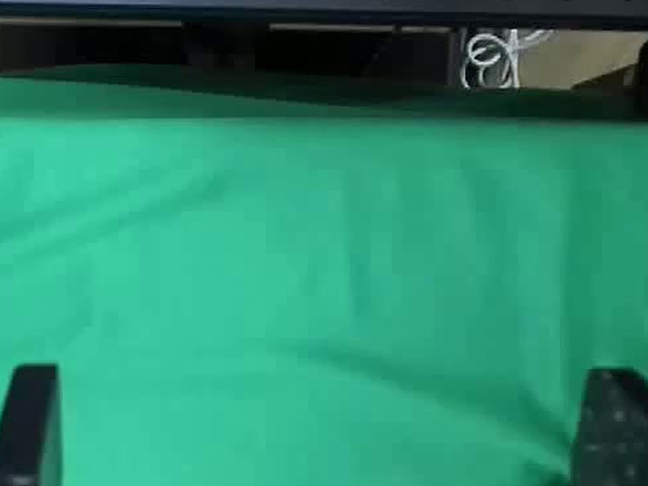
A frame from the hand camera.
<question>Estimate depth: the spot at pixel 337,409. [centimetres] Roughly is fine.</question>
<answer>About 54 centimeters.</answer>
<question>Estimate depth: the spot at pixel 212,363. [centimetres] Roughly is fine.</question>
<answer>About 53 centimeters.</answer>
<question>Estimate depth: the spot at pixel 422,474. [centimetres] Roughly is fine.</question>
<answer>About 55 centimeters.</answer>
